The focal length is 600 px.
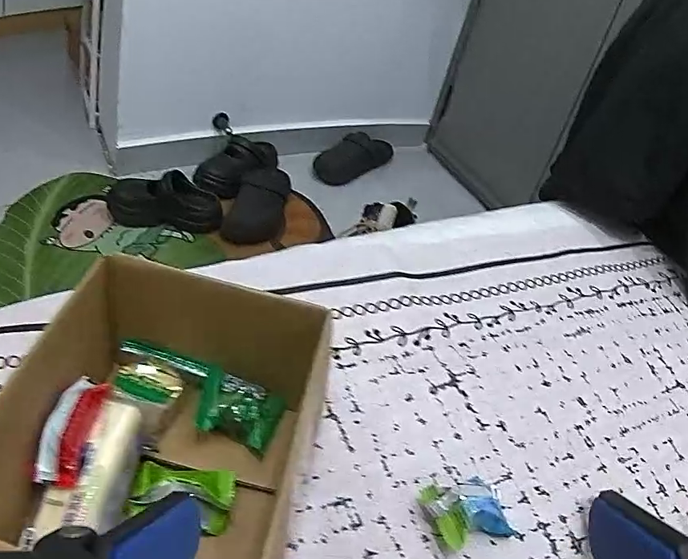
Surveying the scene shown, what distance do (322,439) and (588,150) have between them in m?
0.471

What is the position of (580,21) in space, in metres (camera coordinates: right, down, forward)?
(0.512, -0.599, 1.185)

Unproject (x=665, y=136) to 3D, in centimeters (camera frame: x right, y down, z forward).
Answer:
(33.0, -15.9, 54.8)

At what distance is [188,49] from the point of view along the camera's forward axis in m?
1.233

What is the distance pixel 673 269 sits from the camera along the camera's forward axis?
0.603 m

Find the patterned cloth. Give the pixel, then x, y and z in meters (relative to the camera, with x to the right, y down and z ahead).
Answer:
(563, 366), at (0.180, 0.069, 0.464)

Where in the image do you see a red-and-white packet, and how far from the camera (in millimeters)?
(70, 434), 289 millimeters

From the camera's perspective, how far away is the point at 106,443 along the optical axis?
298mm

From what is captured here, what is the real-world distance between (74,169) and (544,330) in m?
1.204

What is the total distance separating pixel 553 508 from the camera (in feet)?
1.179

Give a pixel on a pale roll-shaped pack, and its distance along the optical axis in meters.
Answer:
[110, 454], 0.295 meters

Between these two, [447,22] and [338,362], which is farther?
[447,22]

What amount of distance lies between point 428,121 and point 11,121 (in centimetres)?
119.0

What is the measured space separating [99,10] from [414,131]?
0.930 meters

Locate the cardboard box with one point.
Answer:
[290, 382]

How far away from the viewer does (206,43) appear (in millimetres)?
1242

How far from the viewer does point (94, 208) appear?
1212 millimetres

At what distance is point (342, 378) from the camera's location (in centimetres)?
42.4

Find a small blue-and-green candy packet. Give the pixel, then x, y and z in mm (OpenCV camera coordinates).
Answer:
(463, 514), at (68, 136, 322)

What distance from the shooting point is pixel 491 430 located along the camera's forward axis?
40.4cm

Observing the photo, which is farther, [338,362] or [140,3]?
[140,3]
